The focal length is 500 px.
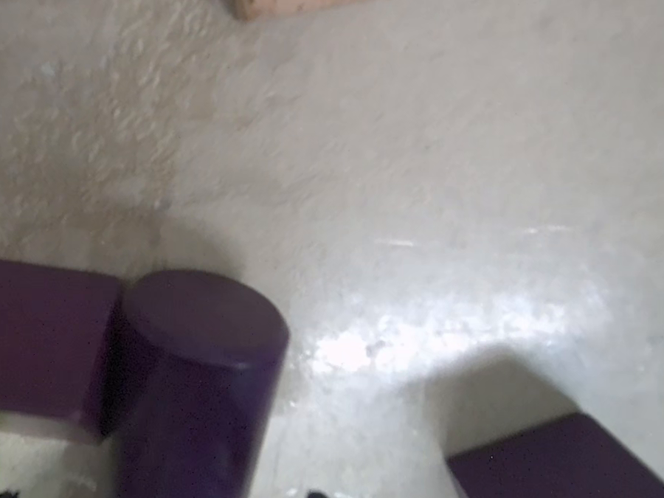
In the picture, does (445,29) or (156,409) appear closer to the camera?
(156,409)

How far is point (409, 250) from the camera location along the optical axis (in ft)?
0.36

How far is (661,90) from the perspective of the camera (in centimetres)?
11.0

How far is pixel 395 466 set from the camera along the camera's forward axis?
127 millimetres

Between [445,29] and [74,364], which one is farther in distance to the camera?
[445,29]

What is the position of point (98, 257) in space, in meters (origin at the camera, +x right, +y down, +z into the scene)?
(-0.047, 0.002, 0.093)

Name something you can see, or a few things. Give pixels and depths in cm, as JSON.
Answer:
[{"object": "flat purple oblong bar", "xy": [7, 341], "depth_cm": 6.5}, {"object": "dark-purple wooden cylinder", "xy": [182, 457], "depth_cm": 7.9}, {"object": "beige table", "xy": [473, 150], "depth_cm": 10.5}]

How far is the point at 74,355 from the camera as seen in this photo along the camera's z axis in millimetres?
68

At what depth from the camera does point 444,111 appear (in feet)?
0.33

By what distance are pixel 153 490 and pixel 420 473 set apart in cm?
6.9

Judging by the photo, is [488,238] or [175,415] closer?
[175,415]

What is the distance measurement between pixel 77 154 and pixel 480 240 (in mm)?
81

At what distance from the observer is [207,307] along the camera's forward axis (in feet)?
0.28

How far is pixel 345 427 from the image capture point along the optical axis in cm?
12.1

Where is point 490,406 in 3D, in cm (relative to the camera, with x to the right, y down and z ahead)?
(3.1, 3.2, 12.7)

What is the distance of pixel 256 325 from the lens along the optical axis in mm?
86

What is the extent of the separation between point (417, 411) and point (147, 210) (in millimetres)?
73

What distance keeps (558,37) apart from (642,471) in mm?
76
